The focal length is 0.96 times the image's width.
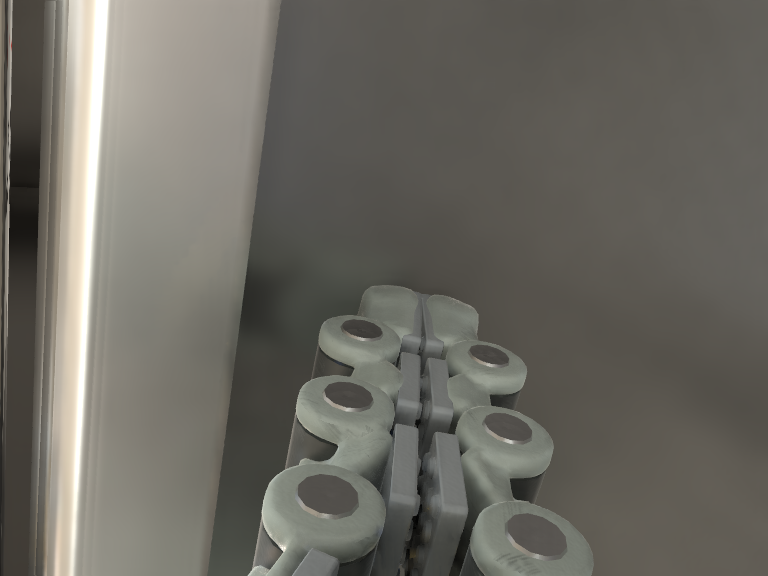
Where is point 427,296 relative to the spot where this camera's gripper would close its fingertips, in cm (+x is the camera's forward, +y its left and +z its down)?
(1.0, -0.4, -1.5)

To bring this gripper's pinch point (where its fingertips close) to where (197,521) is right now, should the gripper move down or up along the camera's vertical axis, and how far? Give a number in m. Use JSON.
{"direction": "down", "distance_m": 0.028}

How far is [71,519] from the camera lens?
130 millimetres

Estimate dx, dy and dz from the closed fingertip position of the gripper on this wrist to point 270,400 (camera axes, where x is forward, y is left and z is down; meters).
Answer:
(0.010, 0.030, 0.007)

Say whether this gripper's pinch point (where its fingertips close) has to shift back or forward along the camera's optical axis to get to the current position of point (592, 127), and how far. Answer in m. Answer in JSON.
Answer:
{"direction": "forward", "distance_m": 0.024}

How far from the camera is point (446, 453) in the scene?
0.344 ft

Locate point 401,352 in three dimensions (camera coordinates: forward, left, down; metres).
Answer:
(0.139, -0.003, 0.012)

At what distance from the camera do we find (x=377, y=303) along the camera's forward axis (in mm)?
149

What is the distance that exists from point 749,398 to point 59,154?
9.06 inches

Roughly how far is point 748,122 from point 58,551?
193mm

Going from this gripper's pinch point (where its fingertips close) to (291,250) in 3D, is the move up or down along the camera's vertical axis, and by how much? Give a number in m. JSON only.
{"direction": "up", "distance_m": 0.025}

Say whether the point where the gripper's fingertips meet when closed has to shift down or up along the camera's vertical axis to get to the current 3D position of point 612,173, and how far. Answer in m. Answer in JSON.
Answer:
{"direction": "up", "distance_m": 0.045}

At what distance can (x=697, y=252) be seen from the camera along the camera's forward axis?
0.686 ft

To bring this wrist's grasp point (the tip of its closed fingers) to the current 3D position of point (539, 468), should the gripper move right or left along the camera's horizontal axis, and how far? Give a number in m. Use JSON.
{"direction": "right", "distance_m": 0.017}

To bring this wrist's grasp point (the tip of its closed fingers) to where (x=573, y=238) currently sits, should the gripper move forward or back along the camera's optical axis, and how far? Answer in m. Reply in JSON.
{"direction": "forward", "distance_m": 0.035}

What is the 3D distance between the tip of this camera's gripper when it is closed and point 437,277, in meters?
0.028

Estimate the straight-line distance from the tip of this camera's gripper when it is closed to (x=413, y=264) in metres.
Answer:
0.026

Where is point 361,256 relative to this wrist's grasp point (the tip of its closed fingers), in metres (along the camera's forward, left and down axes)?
(0.007, 0.010, -0.024)

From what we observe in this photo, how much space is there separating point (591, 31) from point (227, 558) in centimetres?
14.4

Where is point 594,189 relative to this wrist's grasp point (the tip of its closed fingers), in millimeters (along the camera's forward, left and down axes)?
(32, -46, -41)
